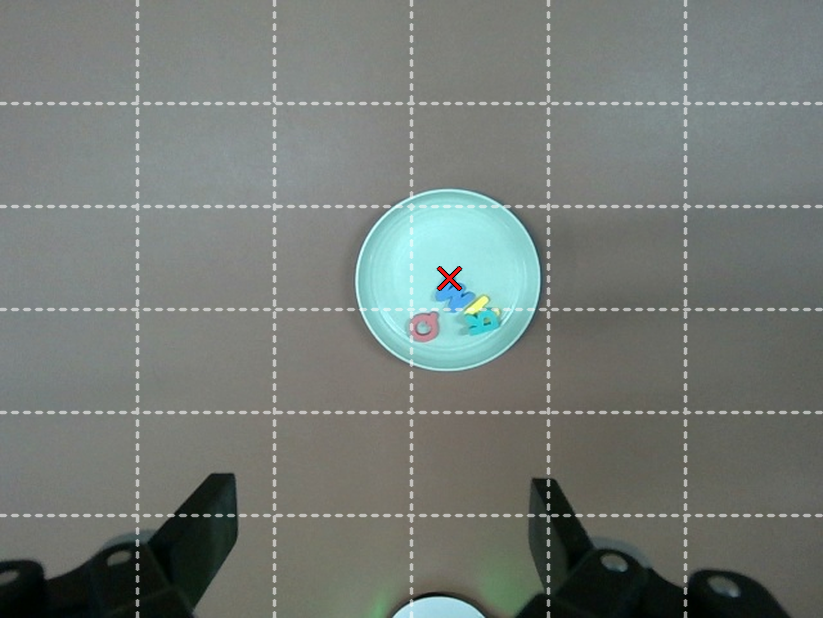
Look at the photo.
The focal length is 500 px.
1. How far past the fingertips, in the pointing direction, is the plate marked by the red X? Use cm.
About 39.7 cm.
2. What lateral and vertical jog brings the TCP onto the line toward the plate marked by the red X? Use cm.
Right: 4.7 cm / up: 6.7 cm.
